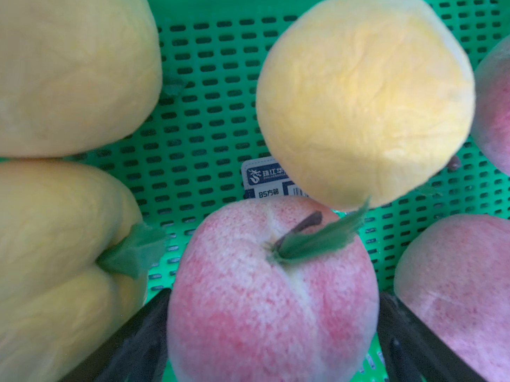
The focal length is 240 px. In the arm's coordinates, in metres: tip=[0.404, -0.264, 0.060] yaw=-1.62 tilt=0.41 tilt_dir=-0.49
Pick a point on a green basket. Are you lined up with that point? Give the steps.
Green basket: at (225, 6)
Spot straight below the gripper: (272, 302)
Error right in the picture ≈ -0.015 m
Error up in the picture ≈ 0.125 m
Picture right, in the arm's axes = (cos(yaw), sin(yaw)) = (cos(-1.62), sin(-1.62)) = (-0.049, -0.999)
Picture up, in the arm's axes = (-sin(yaw), cos(yaw)) = (0.999, -0.049)
Move = error right × picture right + error up × picture up = -0.015 × (-0.049, -0.999) + 0.125 × (0.999, -0.049) = (0.126, 0.009) m
New position = tip + move = (0.404, -0.264) + (0.126, 0.009) = (0.530, -0.255) m
Distance to move = √(0.126² + 0.009²) = 0.126 m
Lined up (within 0.02 m)? 0.126 ≥ 0.02, so no
